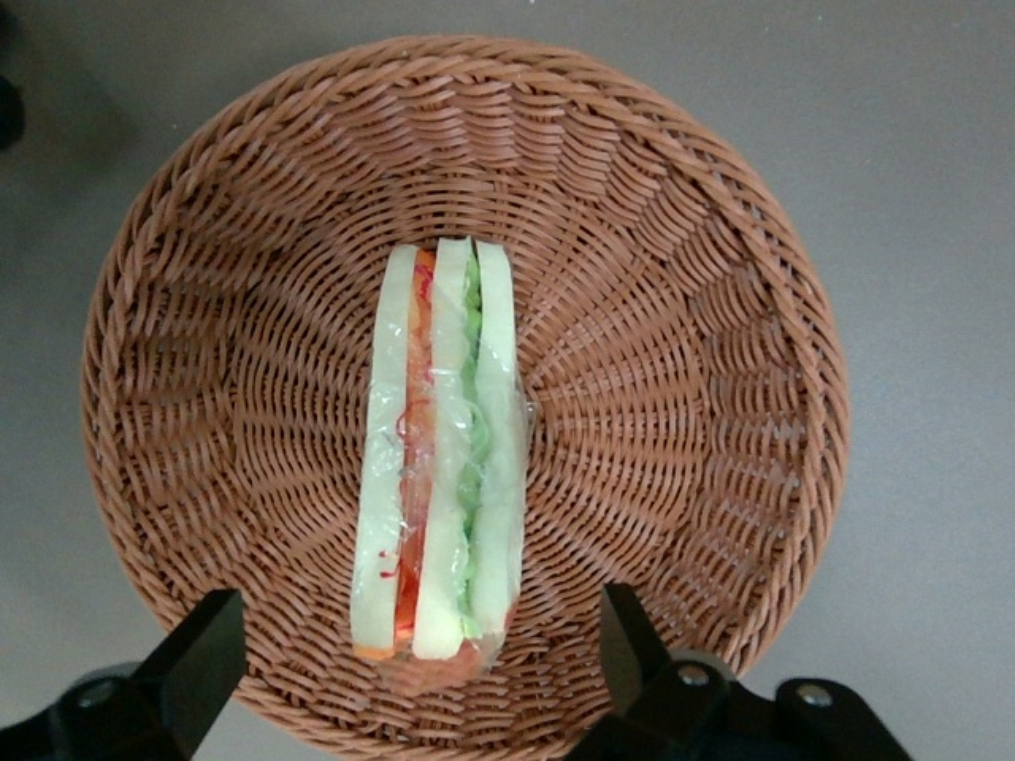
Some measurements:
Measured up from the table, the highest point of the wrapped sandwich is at 12.1 centimetres.
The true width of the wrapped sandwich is 5.1 centimetres.
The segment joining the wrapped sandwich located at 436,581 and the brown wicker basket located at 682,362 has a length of 14.2 centimetres.
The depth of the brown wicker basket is 26.1 centimetres.
